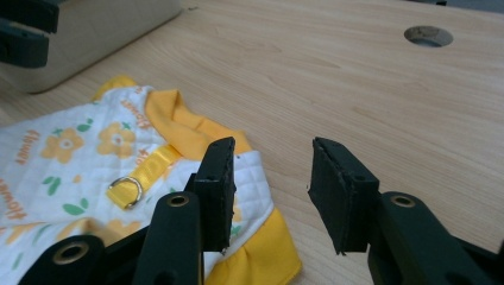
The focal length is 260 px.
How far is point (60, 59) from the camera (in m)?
0.29
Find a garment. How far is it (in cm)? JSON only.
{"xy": [69, 151], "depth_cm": 19.4}
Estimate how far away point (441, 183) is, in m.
0.18
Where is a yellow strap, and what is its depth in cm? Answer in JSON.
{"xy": [123, 192], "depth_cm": 18.3}
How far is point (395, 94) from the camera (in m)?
0.24
